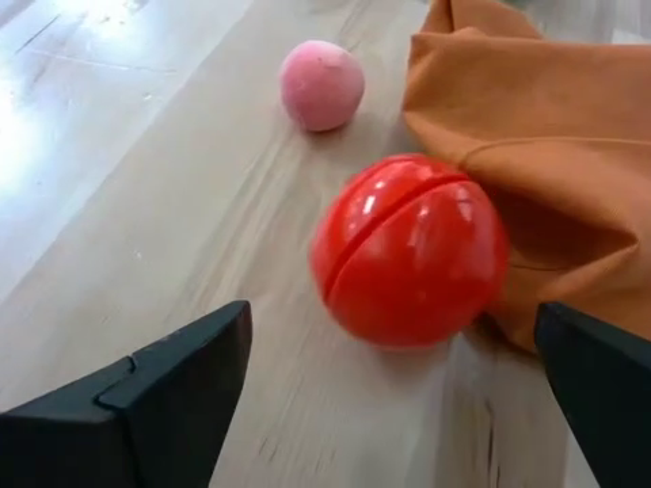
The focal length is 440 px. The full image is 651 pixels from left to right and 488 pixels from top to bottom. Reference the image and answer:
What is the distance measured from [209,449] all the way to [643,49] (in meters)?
0.232

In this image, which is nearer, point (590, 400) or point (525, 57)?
point (590, 400)

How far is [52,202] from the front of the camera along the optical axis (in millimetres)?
163

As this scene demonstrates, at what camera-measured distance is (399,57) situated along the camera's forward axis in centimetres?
20.7

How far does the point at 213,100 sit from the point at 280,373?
0.118 m

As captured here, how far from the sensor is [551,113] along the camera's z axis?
170 mm

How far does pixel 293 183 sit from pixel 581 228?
10.0 centimetres

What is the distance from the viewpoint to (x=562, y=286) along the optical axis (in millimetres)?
117

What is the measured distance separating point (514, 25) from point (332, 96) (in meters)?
0.105

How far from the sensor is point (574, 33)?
8.78 inches

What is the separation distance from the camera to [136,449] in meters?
0.063

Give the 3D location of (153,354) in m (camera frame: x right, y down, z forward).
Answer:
(-0.029, 0.019, 0.078)

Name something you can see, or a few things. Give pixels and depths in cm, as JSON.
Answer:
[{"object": "pink ball", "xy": [322, 84], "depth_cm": 16.3}, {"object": "red tomato-like ball", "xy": [408, 251], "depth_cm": 10.4}]

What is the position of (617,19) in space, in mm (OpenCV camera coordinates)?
(163, -126, 231)

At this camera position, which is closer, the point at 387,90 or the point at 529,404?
the point at 529,404

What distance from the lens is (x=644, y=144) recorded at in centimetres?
15.4

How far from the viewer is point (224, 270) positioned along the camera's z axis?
0.151 m

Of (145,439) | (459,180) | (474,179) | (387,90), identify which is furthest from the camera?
(387,90)
